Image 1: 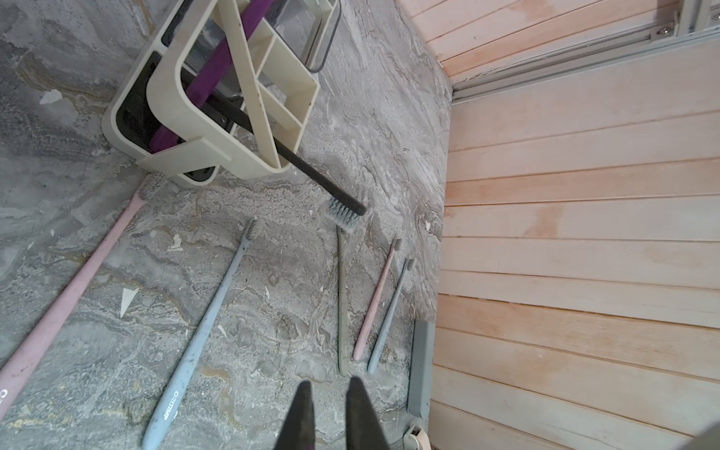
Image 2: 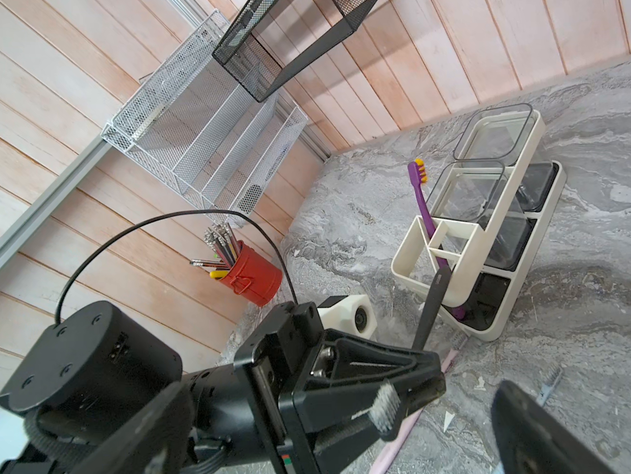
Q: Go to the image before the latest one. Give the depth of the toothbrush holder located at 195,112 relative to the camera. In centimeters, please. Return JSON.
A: {"answer_cm": 14.6}
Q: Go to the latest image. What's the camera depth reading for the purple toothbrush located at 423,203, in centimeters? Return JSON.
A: {"answer_cm": 35.0}
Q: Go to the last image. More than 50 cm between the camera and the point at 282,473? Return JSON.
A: {"answer": false}
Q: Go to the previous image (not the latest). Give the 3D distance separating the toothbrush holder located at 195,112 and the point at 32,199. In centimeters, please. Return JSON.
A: {"answer_cm": 12.7}
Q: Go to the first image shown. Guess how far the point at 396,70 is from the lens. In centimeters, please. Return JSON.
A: {"answer_cm": 52.5}
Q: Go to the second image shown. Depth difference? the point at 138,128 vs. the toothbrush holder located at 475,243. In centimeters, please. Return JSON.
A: {"answer_cm": 32.9}
